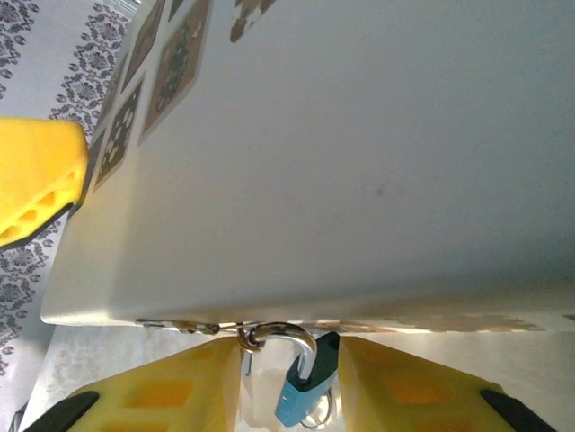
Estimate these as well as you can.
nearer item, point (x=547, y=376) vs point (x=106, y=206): point (x=547, y=376)
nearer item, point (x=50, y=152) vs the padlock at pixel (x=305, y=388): the padlock at pixel (x=305, y=388)
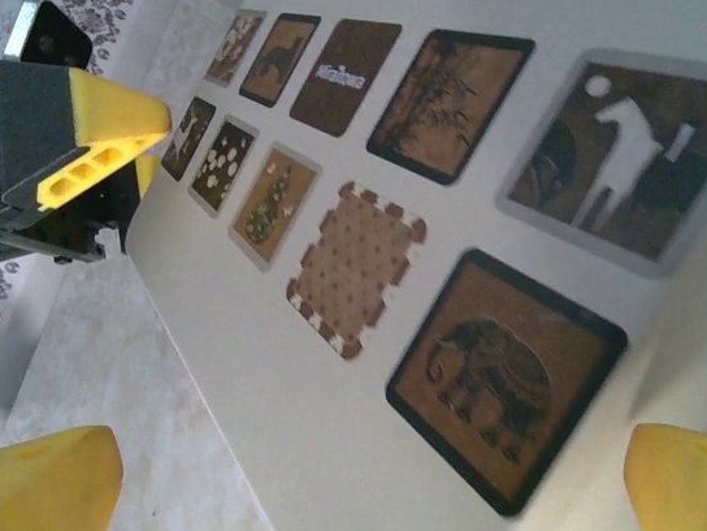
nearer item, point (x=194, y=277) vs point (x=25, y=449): point (x=25, y=449)
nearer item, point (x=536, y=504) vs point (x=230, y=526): point (x=536, y=504)
